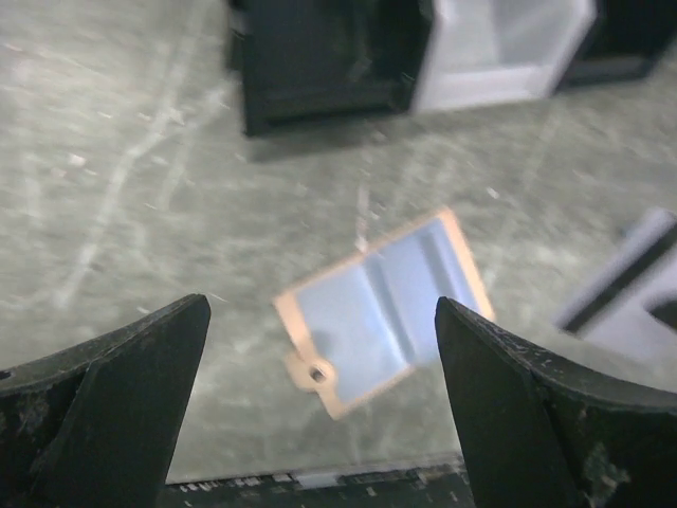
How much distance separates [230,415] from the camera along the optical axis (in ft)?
0.951

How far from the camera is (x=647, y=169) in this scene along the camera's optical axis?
0.407m

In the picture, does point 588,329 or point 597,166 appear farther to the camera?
point 597,166

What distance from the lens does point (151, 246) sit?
0.887ft

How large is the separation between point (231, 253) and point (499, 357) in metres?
0.220

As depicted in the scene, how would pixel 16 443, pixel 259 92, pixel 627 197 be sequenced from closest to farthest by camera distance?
pixel 16 443
pixel 259 92
pixel 627 197

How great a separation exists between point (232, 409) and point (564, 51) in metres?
0.348

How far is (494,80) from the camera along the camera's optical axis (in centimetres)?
29.7

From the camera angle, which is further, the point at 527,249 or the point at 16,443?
the point at 527,249

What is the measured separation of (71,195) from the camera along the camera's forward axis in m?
0.255

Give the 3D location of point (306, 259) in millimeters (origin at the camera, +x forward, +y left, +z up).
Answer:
(303, 23, -2)

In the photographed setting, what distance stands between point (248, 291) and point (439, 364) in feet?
0.551

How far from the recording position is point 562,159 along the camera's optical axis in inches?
14.67

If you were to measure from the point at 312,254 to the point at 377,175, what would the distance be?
7.9 cm

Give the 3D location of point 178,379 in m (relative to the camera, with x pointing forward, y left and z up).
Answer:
(0.128, 0.049, -0.038)

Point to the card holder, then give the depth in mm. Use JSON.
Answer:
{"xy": [380, 307], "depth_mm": 321}

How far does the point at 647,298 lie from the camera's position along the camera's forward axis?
19.0 cm

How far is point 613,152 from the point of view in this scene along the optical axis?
392 millimetres
